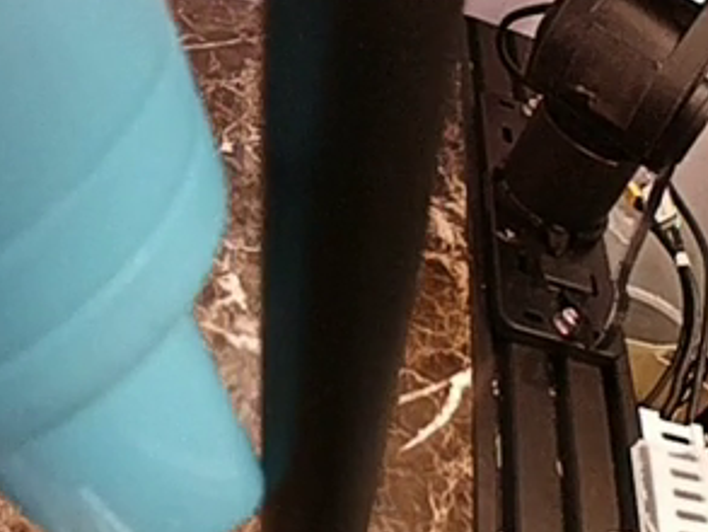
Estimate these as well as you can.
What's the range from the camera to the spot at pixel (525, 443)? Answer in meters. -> 0.343 meters
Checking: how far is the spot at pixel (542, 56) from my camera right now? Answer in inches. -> 14.2 inches
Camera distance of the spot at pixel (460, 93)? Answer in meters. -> 0.526 meters
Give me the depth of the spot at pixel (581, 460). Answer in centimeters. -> 34.5 centimeters
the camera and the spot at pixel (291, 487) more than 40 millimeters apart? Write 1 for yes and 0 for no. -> 1
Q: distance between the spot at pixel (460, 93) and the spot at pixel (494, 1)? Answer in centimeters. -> 12.6 centimeters
